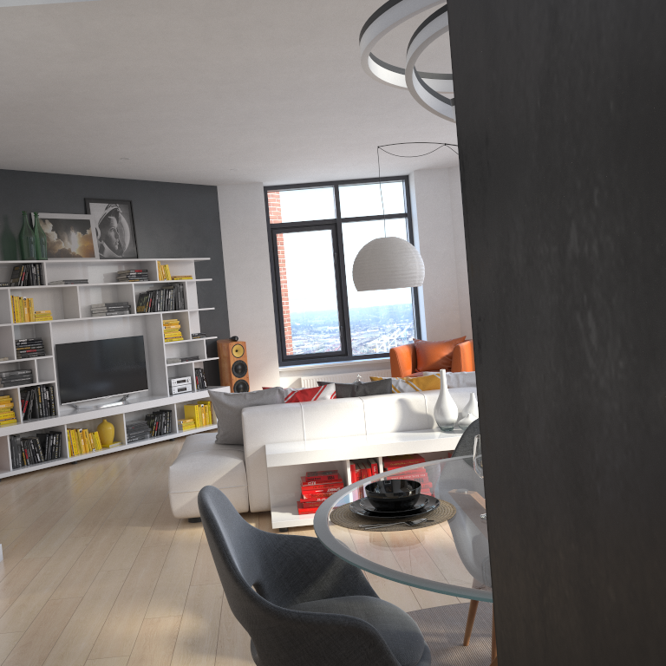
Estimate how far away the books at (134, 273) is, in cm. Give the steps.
Edge pixels: (117, 273), (147, 273)
Actual span ~ 33.4 cm
Apparent span = 147 - 117 = 30 px
Focal length ~ 770 px
Distance from the camera = focal length * actual span / apparent span = 770 * 33.4 / 30 = 857.3 cm
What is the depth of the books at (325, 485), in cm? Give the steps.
Edge pixels: (301, 488), (344, 485)
Actual span ~ 27.4 cm
Apparent span = sqrt((344 - 301)**2 + (488 - 485)**2) = 43 px
Distance from the camera = focal length * actual span / apparent span = 770 * 27.4 / 43 = 490.7 cm
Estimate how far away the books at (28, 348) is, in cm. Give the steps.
Edge pixels: (16, 350), (44, 347)
Actual span ~ 28.0 cm
Apparent span = sqrt((44 - 16)**2 + (350 - 347)**2) = 28 px
Distance from the camera = focal length * actual span / apparent span = 770 * 28.0 / 28 = 770.0 cm
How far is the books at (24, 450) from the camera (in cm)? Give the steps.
Edge pixels: (23, 438), (24, 466)
Actual span ~ 26.8 cm
Apparent span = sqrt((24 - 23)**2 + (466 - 438)**2) = 28 px
Distance from the camera = focal length * actual span / apparent span = 770 * 26.8 / 28 = 737.0 cm
